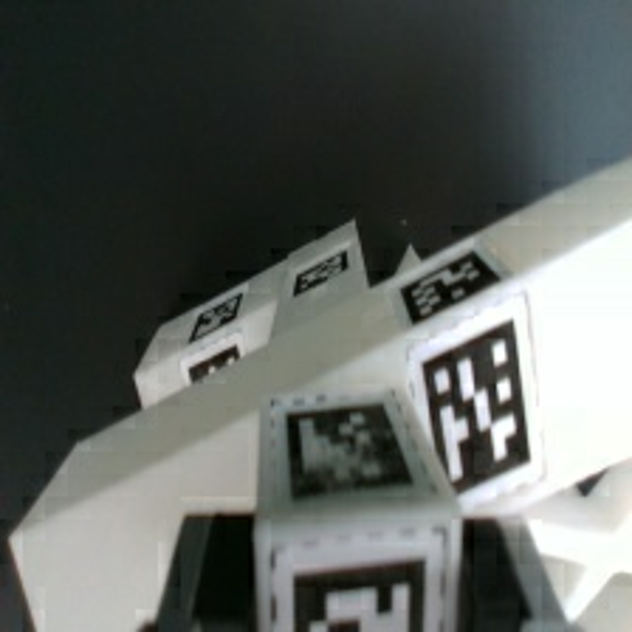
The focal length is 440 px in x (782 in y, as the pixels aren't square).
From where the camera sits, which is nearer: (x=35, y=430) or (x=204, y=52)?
(x=204, y=52)

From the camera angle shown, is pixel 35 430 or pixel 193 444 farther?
pixel 35 430

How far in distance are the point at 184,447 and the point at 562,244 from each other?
0.280 ft

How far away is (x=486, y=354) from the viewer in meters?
0.095

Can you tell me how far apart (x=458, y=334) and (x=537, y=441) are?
0.89 inches

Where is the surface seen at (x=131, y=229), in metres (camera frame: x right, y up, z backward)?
(-0.082, 0.020, -0.194)

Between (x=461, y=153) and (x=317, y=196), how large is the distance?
0.061 meters

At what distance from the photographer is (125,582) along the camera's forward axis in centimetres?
10.7

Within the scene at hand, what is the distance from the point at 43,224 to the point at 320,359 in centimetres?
15.4

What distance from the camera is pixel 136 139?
0.617 feet

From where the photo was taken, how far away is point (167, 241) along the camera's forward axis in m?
0.195

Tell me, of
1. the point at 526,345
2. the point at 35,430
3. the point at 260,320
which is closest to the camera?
the point at 526,345

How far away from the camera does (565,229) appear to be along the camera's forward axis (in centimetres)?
10.0

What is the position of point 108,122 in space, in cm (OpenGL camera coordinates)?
(-8.9, 4.4, -18.7)

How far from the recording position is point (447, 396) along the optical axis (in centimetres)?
9.6

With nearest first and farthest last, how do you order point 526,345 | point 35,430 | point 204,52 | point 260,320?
point 526,345 < point 260,320 < point 204,52 < point 35,430

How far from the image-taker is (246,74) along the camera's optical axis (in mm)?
184

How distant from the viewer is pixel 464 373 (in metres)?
0.095

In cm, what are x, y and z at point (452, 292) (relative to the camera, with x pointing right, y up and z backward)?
(3.0, 0.2, -10.1)

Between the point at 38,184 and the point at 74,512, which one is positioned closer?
the point at 74,512

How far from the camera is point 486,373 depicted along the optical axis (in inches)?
3.75

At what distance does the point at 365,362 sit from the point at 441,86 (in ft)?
0.367

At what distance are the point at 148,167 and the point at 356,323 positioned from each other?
0.396 feet
